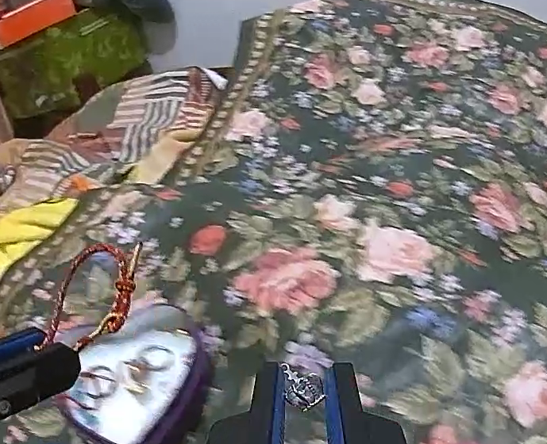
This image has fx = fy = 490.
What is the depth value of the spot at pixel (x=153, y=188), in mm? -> I'd estimate 458 millimeters.
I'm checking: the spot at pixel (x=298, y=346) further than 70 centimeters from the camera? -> No.
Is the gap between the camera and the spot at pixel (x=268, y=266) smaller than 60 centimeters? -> Yes.
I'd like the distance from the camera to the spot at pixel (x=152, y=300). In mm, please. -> Looks like 351 millimeters.
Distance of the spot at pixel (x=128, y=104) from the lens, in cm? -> Looks like 114.5 centimeters.
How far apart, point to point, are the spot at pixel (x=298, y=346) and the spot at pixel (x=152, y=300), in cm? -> Around 12.8 centimeters.
